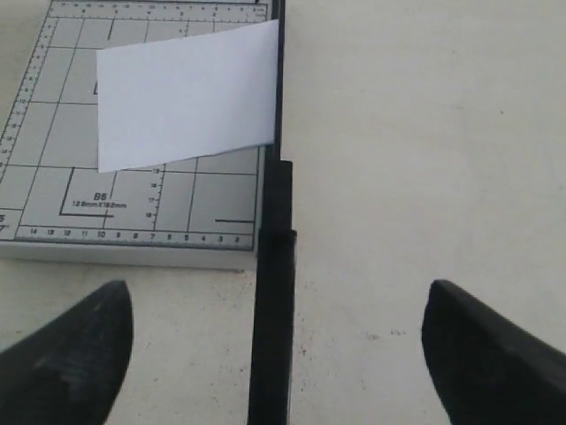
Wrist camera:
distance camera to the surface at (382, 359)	262 millimetres
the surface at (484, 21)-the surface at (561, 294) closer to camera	The surface at (561, 294)
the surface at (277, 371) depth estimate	192 millimetres
